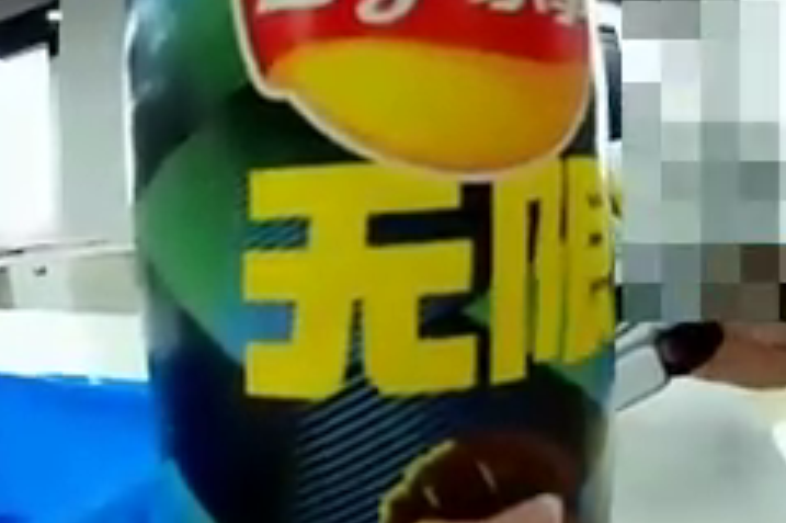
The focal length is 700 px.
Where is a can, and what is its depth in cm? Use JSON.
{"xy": [366, 93], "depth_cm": 6.4}
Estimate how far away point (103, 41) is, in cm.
411.1
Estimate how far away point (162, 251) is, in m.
0.071
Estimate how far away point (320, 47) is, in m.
0.064
